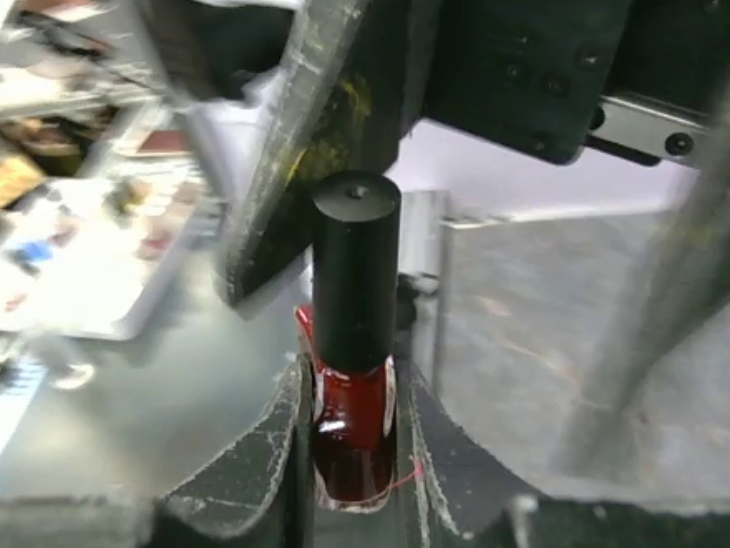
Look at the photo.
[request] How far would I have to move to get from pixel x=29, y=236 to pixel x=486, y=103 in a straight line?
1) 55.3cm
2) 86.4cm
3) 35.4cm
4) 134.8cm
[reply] 2
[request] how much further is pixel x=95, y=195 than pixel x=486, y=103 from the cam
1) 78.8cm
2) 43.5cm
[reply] 1
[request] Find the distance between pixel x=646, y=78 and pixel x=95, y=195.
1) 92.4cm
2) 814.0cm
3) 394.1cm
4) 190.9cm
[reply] 1
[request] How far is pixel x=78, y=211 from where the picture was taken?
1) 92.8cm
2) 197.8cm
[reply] 1
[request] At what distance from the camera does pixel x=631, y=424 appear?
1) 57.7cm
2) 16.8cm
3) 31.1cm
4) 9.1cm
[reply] 1
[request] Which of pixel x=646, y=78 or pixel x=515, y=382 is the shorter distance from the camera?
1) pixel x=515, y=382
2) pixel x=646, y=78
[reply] 2
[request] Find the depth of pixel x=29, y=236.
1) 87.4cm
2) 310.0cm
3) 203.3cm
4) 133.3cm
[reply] 1
